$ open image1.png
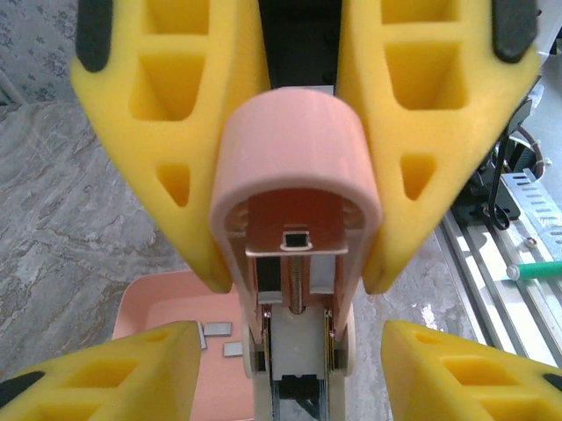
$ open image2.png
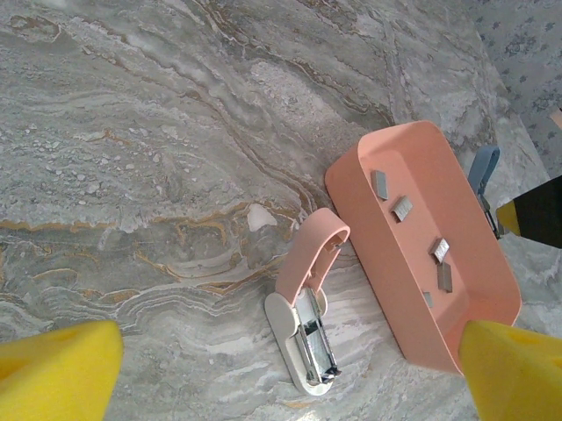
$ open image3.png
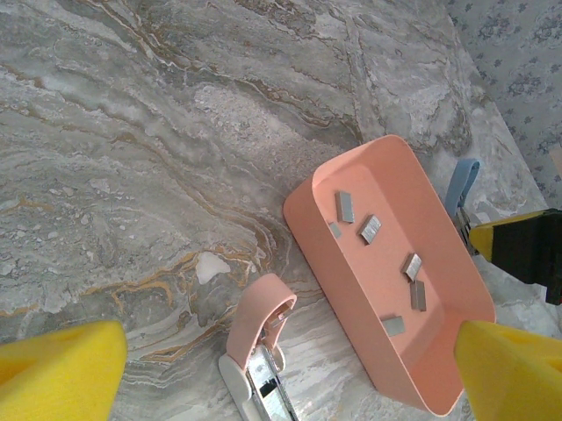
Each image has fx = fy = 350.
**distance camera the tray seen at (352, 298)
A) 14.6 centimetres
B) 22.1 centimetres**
B

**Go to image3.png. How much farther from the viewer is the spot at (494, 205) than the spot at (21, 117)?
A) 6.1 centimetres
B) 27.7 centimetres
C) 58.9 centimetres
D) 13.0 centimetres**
B

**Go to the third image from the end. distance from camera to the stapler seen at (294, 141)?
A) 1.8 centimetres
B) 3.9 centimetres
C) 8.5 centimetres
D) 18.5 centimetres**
B

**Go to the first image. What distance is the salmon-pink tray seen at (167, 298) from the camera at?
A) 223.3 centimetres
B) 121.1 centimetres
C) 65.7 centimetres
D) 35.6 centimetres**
D

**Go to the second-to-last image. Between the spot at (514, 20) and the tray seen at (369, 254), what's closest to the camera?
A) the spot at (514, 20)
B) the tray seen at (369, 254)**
B

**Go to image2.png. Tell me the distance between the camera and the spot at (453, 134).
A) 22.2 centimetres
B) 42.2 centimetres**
B

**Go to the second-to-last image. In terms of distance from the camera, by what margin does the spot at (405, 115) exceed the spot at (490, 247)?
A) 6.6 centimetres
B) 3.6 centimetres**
A

